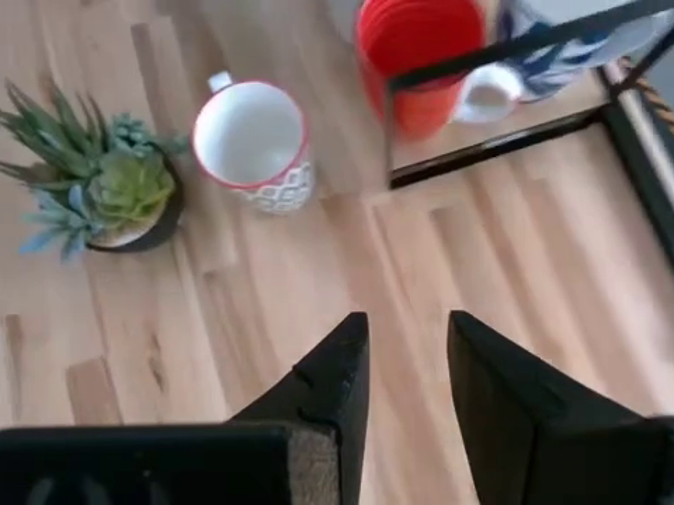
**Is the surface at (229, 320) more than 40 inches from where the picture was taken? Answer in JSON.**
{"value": false}

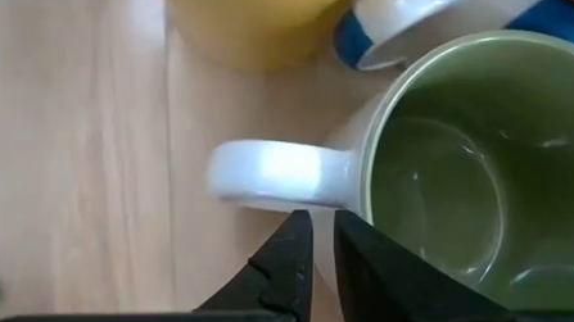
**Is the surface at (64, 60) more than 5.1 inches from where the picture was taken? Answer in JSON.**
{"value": true}

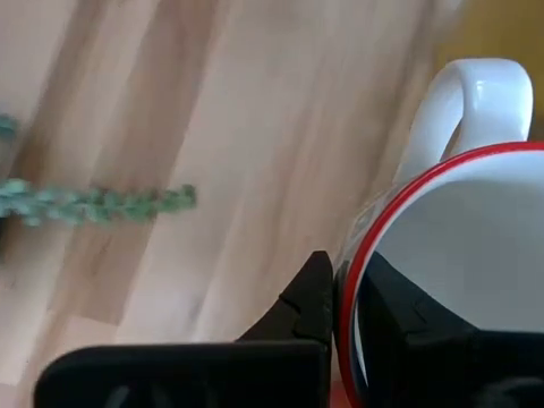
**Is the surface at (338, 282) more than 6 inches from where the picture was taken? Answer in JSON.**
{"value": false}

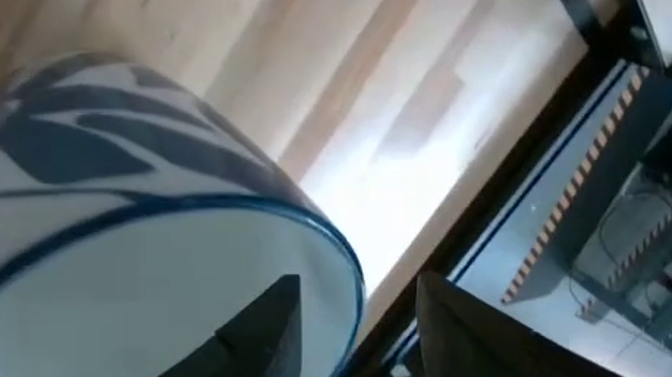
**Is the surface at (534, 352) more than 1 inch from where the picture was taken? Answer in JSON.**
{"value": true}

